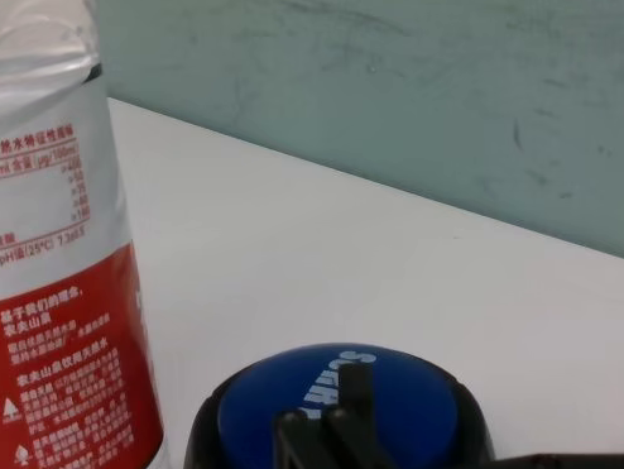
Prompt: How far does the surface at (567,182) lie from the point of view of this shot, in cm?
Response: That's 37.9 centimetres.

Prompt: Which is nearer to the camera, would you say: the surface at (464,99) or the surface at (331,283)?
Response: Going with the surface at (331,283).

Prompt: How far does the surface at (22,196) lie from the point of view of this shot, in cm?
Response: The camera is 14.0 centimetres from the surface at (22,196).

